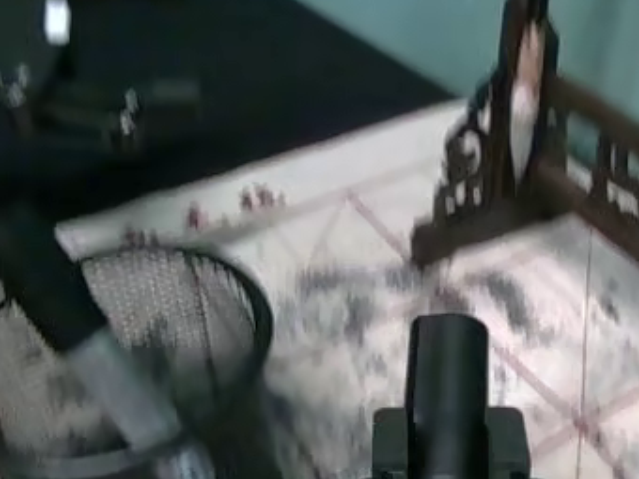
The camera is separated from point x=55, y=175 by 41.2 centimetres.
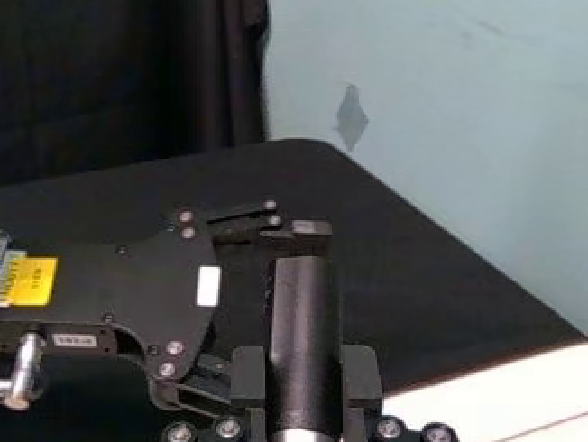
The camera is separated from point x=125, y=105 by 99.0 centimetres.
